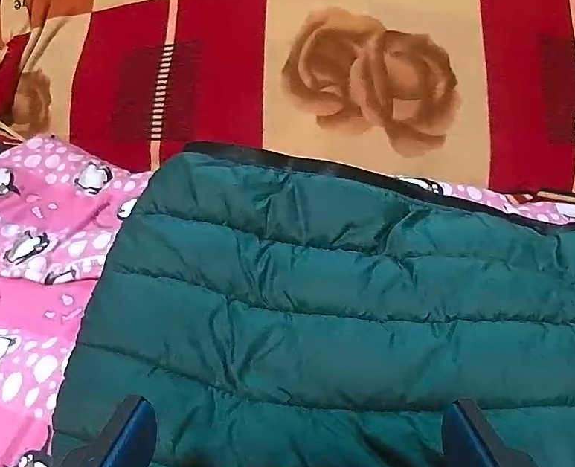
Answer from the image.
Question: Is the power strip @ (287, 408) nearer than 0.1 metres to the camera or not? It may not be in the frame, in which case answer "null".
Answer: null

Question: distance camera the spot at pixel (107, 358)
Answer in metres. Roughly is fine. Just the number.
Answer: 0.17

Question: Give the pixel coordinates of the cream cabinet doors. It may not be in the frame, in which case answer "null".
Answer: null

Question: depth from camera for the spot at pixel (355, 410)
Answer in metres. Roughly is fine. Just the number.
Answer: 0.16

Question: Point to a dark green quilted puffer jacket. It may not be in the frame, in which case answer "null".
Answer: (415, 328)

